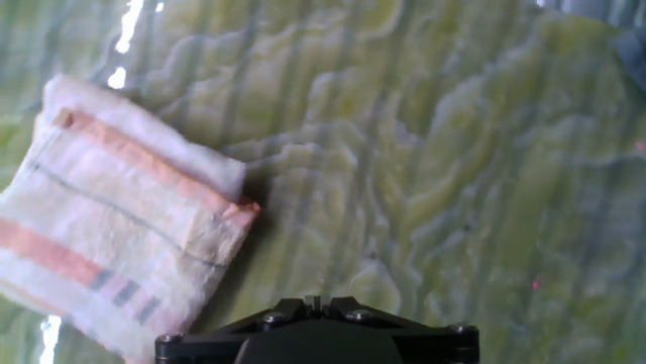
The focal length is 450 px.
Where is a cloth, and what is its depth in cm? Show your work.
Position in the image: (126, 213)
Edges: (17, 173), (221, 278)
Apparent size = sqrt((221 - 17)**2 + (278 - 173)**2) = 229 px
Actual size ~ 17.4 cm
Depth = focal length * actual size / apparent size = 450 * 17.4 / 229 = 34.2 cm
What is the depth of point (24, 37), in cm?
39.1
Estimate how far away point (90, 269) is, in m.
0.357
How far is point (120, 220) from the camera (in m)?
0.354
